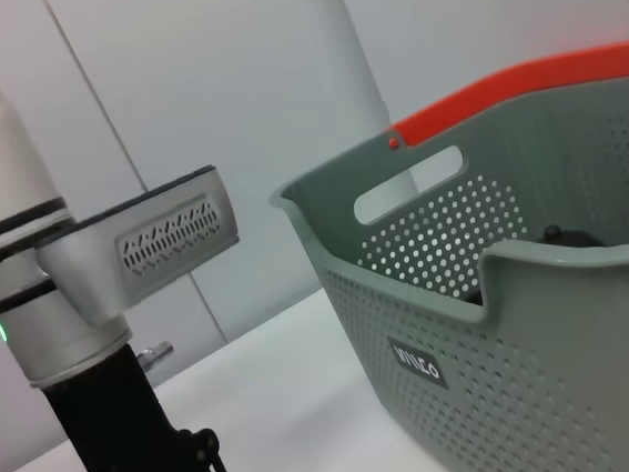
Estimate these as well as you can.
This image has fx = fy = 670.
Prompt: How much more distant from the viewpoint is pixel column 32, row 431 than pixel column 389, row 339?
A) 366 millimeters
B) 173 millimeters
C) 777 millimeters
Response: A

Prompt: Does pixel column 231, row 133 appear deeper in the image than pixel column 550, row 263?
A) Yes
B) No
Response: A

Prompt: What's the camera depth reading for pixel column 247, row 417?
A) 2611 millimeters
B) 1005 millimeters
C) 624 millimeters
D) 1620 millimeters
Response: C

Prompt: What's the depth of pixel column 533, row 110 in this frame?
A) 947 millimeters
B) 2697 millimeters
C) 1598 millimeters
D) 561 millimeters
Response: D

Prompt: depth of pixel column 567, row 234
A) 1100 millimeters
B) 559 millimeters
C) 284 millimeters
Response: B

